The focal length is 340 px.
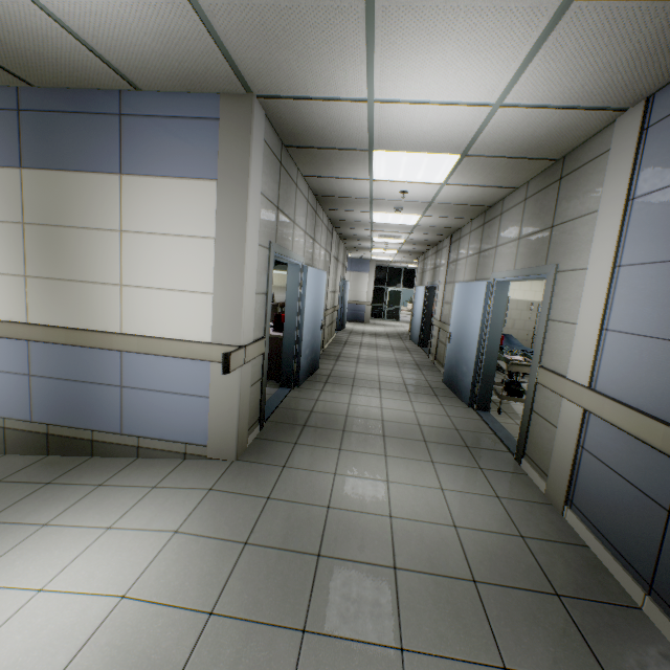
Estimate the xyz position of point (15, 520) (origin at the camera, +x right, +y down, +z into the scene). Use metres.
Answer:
(-2.37, 1.38, 2.48)

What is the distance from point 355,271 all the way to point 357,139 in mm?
13880

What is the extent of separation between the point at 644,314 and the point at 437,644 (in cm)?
239

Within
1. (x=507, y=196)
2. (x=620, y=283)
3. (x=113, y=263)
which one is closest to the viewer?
(x=620, y=283)

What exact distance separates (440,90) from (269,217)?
6.31 ft

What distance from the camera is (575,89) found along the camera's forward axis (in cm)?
237

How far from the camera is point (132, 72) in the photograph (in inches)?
104

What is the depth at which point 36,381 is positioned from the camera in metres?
3.43

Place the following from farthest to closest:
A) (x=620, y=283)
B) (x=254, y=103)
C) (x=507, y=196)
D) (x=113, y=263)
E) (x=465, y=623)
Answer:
(x=507, y=196) → (x=113, y=263) → (x=254, y=103) → (x=620, y=283) → (x=465, y=623)

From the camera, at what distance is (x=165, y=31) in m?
2.16

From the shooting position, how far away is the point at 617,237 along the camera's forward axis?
255 centimetres

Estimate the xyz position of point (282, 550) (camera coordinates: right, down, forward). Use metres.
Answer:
(-0.35, 1.44, 2.24)

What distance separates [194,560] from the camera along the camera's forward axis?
2.09 meters

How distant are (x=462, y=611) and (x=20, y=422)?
14.3 ft

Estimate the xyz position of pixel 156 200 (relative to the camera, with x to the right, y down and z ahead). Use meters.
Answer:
(-1.62, -1.22, 3.04)

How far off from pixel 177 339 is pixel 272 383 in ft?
9.38

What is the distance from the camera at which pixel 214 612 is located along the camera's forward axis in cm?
178

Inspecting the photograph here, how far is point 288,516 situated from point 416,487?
4.04 feet

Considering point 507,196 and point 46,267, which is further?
point 507,196

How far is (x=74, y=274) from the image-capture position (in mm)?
3227

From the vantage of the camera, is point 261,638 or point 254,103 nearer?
point 261,638

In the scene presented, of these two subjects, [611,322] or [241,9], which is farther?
[611,322]

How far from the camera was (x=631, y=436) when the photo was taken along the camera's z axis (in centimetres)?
220
